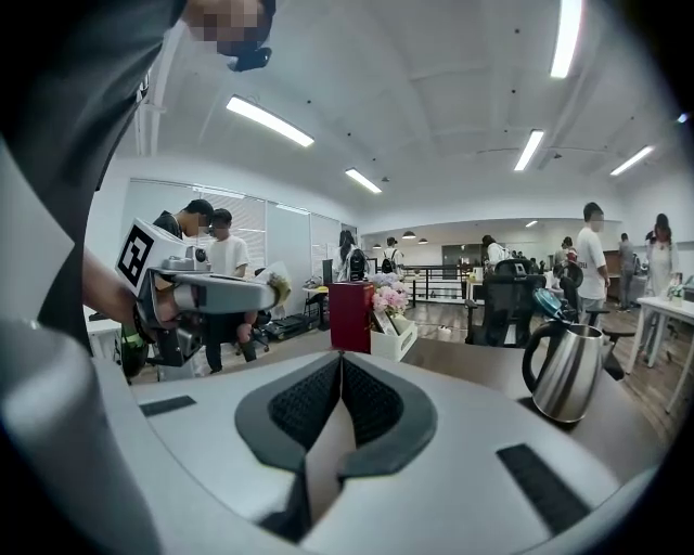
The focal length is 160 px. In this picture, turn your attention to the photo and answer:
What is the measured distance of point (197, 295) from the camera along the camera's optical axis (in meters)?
0.132

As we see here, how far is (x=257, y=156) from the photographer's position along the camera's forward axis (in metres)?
2.616

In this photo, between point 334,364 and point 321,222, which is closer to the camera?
point 334,364

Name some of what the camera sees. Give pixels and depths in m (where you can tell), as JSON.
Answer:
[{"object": "tea bag", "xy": [277, 287], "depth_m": 0.168}, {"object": "kettle", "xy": [564, 370]}]

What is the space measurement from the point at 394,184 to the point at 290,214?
3.224 meters

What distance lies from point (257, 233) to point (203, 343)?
9.916 feet

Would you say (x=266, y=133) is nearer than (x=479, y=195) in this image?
Yes

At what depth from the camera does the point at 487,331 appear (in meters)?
1.029

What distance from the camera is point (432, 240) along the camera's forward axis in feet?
15.244

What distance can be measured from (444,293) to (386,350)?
4597mm

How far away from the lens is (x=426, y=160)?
11.116 ft

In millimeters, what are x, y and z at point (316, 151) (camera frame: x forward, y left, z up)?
(3137, 637, 2745)

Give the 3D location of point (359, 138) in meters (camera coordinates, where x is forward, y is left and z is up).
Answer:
(2.842, -0.311, 2.838)

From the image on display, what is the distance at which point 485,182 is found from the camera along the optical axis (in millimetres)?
3050

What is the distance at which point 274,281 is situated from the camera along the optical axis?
16.6 centimetres

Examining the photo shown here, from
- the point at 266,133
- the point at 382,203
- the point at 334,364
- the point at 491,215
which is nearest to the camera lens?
the point at 334,364

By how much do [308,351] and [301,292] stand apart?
9.350ft

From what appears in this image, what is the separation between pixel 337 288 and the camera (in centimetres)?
65.7
